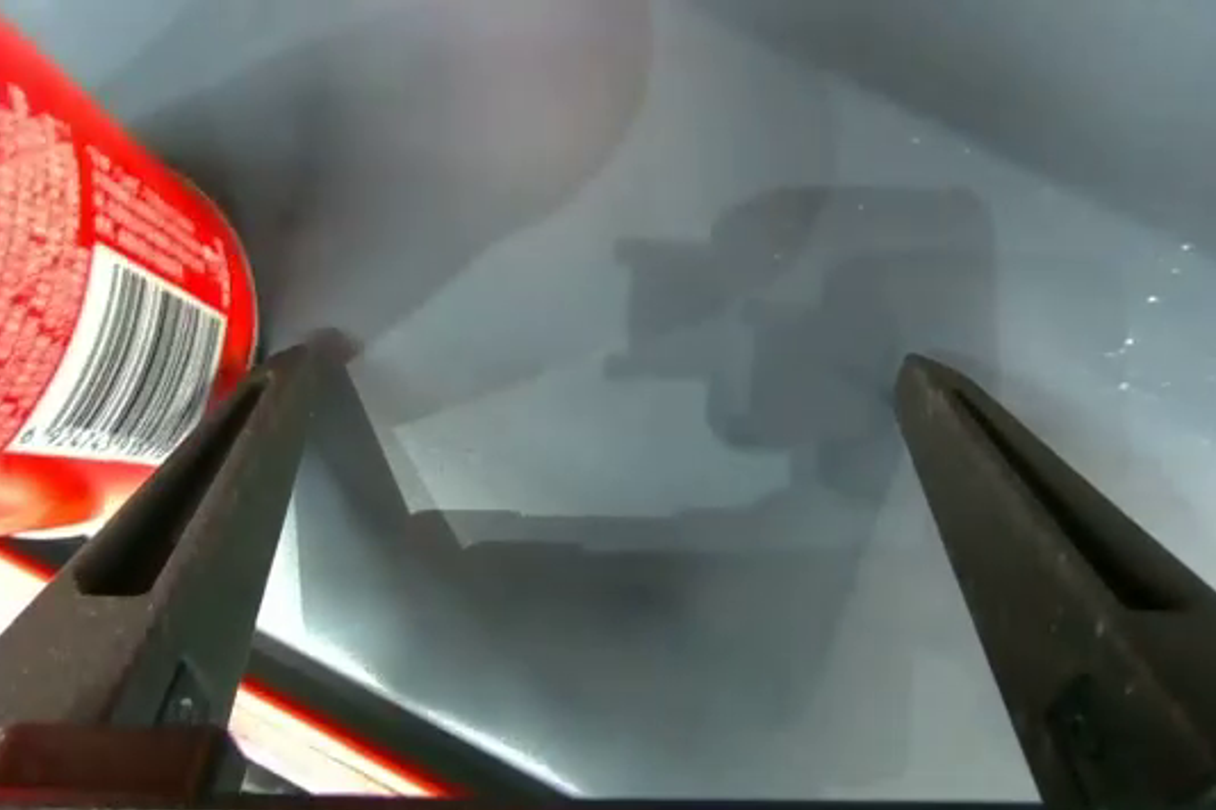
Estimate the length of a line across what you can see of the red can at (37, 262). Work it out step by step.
Actual span ≈ 4.8 cm
Edges: (37, 53), (37, 453)
Span in the image = 453 - 53 = 400 px
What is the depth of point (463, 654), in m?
0.13
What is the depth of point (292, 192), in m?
0.13
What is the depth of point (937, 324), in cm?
12.6
